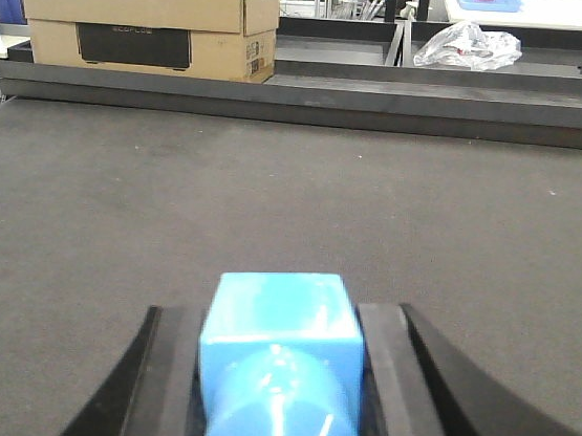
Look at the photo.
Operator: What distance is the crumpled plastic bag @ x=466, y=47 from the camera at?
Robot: The depth is 66.0 in.
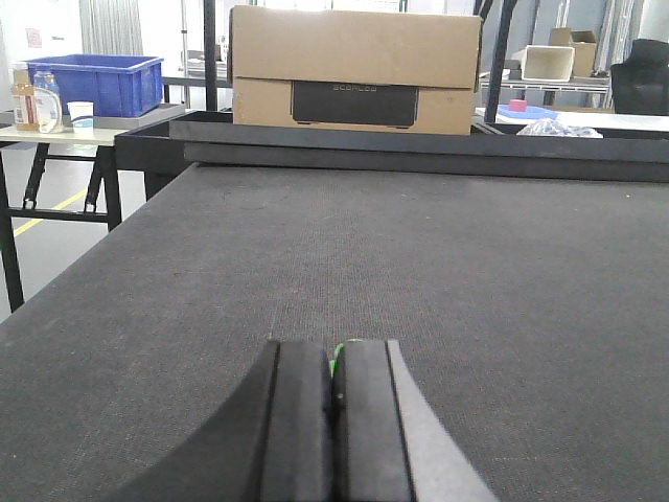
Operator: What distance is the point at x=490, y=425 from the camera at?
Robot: The depth is 13.2 in.
